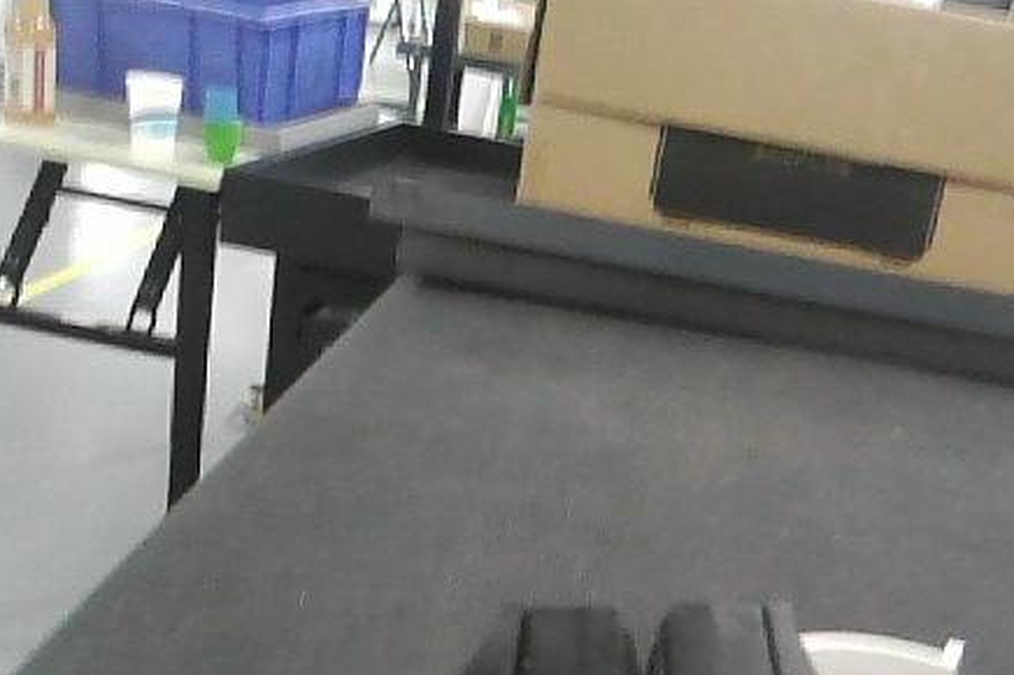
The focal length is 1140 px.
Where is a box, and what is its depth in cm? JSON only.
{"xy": [991, 240], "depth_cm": 100.5}
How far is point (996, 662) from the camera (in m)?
0.557
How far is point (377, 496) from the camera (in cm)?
62.1
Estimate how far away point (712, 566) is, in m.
0.602
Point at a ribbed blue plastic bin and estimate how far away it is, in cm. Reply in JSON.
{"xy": [280, 43], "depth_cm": 169.9}
